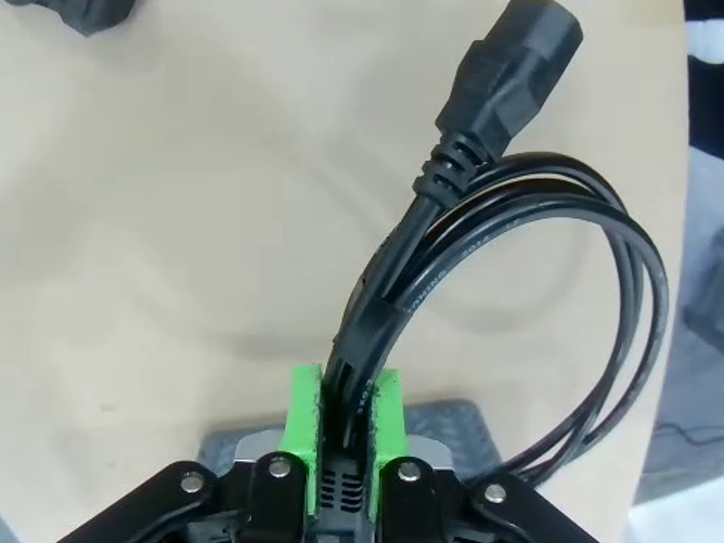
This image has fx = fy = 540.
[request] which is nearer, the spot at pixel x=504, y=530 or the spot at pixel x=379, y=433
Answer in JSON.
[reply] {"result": "spot at pixel x=504, y=530"}
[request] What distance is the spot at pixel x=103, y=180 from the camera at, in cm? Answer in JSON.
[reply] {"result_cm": 28.1}
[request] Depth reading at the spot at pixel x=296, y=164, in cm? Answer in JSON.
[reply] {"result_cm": 28.4}
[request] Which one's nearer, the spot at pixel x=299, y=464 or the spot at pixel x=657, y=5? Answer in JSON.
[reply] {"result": "spot at pixel x=299, y=464"}
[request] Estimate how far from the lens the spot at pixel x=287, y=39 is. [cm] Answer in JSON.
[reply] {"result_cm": 25.6}
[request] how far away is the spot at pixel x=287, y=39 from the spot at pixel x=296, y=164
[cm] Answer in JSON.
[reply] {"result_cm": 6.7}
